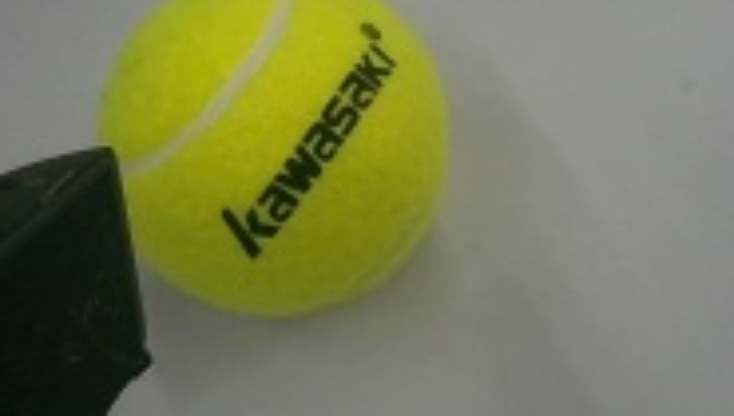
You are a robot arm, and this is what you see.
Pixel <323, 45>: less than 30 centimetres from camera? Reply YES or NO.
YES

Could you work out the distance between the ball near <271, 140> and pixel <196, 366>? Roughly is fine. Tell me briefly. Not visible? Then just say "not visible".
Roughly 7 centimetres in a straight line.

